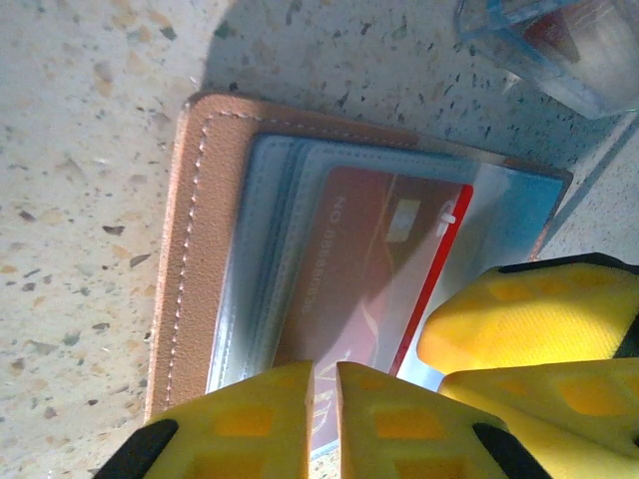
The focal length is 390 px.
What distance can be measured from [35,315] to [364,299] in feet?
0.23

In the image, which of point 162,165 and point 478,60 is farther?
point 478,60

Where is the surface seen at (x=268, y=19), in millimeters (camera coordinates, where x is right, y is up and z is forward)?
(-9, 37, 65)

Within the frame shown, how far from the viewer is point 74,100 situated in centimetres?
5.4

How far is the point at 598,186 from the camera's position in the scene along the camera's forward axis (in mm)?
204

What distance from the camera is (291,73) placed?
0.07 meters

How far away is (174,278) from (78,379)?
0.03 meters

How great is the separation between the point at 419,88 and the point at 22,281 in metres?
0.09

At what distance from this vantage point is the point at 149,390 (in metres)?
0.08

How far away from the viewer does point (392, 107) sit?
0.09 meters

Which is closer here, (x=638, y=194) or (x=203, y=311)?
(x=203, y=311)

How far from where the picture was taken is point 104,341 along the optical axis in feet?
0.24

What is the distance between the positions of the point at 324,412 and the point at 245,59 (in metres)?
0.10

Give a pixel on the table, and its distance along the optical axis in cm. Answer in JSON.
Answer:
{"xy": [81, 150], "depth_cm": 5.8}

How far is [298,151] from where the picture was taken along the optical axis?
0.236 feet

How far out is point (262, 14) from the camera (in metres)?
0.06

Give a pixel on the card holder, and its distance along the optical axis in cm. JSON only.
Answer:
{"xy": [195, 230], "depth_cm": 7.0}

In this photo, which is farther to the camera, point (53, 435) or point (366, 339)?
point (366, 339)

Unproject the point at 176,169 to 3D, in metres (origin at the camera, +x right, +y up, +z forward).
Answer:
(-0.024, 0.012, 0.064)
